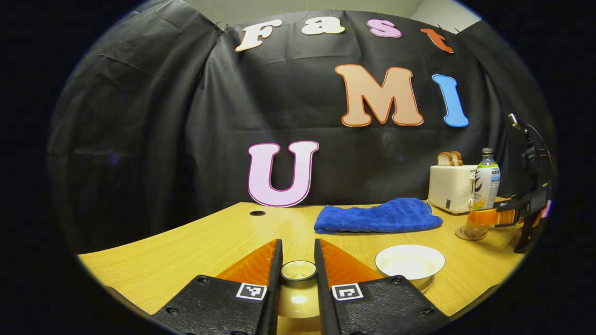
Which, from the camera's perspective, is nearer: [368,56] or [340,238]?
[340,238]

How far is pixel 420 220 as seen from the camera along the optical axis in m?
0.34

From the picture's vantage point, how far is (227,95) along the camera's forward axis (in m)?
0.70

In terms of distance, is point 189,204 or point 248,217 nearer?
point 248,217

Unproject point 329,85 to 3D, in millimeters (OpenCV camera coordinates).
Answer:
(132, -391, 640)

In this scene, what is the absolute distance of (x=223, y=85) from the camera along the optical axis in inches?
27.41

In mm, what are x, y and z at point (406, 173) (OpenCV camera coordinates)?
(441, 28, 602)

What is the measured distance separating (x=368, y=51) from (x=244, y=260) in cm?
93.7

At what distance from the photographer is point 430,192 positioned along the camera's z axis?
50.3 centimetres

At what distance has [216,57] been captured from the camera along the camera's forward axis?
683mm

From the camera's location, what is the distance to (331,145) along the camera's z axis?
0.66 metres

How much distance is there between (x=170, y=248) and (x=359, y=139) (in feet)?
2.33

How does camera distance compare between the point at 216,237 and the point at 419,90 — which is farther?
the point at 419,90

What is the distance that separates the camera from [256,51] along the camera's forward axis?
2.258 ft

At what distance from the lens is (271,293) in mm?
67

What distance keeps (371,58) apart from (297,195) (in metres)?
0.78

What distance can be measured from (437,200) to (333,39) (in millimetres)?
928

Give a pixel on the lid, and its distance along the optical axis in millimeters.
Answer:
[298, 270], 101 millimeters
